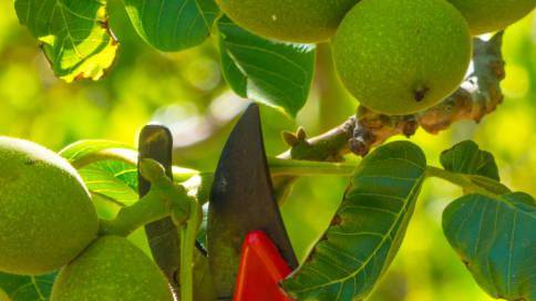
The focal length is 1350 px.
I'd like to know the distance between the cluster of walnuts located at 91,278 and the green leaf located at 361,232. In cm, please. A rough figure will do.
about 7 cm

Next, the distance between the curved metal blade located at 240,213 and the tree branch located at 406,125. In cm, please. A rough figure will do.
about 6 cm

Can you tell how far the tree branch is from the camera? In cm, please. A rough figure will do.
about 41 cm

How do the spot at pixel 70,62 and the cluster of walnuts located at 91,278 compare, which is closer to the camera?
the cluster of walnuts located at 91,278

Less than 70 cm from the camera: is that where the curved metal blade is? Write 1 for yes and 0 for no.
1

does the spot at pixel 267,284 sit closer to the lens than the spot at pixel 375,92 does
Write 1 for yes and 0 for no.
0

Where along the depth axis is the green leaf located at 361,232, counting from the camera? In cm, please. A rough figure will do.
about 35 cm

